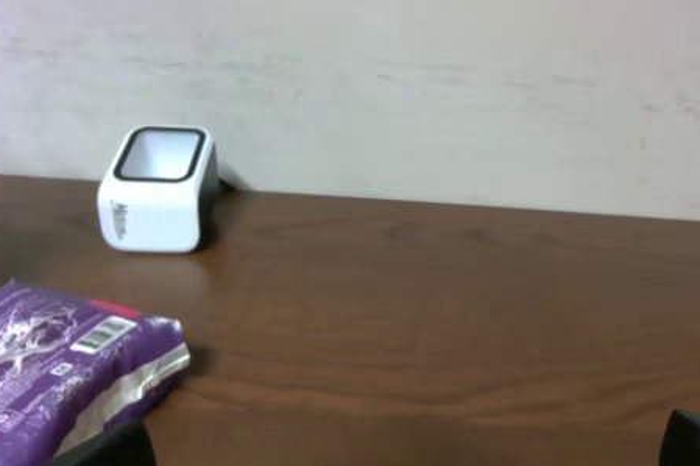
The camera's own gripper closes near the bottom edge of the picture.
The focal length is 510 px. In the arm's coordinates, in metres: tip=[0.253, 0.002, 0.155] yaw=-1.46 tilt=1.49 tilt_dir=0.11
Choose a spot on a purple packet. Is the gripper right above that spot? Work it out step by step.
Purple packet: pixel (44, 365)
Going straight down, the gripper lands: below the picture
Error right in the picture ≈ -0.176 m
Error up in the picture ≈ 0.132 m
Picture right, in the arm's axes = (cos(yaw), sin(yaw)) = (cos(-1.46), sin(-1.46)) = (0.111, -0.994)
Picture up, in the arm's axes = (-sin(yaw), cos(yaw)) = (0.994, 0.111)
Move = error right × picture right + error up × picture up = -0.176 × (0.111, -0.994) + 0.132 × (0.994, 0.111) = (0.112, 0.190) m
New position = tip + move = (0.253, 0.002) + (0.112, 0.190) = (0.365, 0.192) m
Distance to move = √(0.112² + 0.190²) = 0.221 m
Lined up (within 0.02 m)? 0.221 ≥ 0.02, so no
